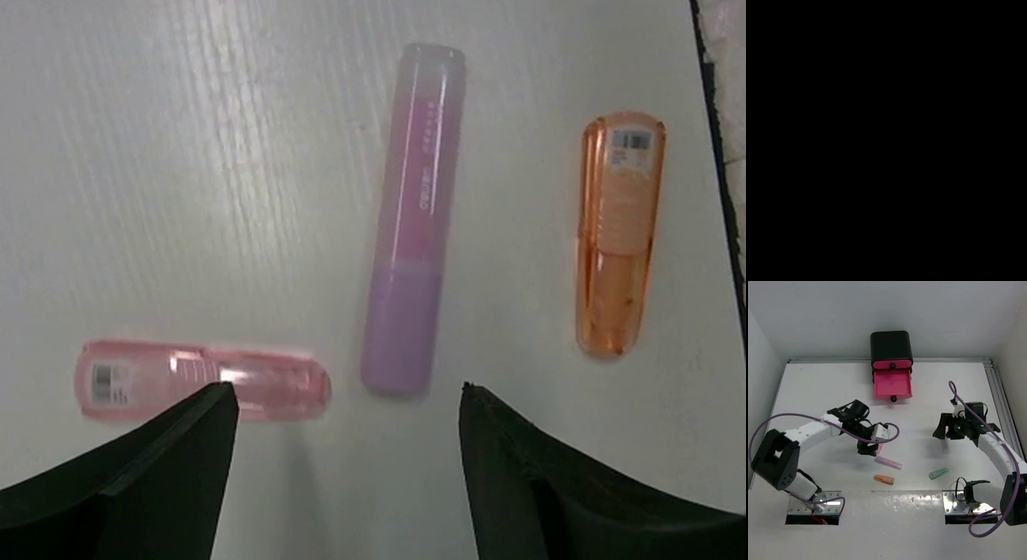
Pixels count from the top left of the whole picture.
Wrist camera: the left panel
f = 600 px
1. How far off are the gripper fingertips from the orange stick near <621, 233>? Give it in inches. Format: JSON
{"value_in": 4.8}
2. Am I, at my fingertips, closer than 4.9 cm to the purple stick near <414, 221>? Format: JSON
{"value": false}
